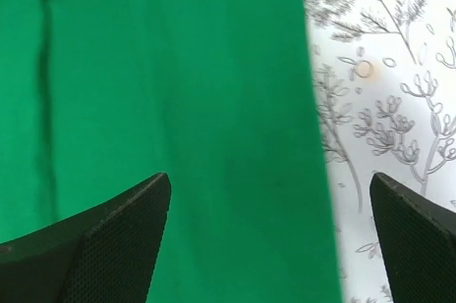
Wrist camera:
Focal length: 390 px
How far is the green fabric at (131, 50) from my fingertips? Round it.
14 cm
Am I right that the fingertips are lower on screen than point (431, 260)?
no
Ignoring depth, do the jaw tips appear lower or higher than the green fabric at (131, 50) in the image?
lower
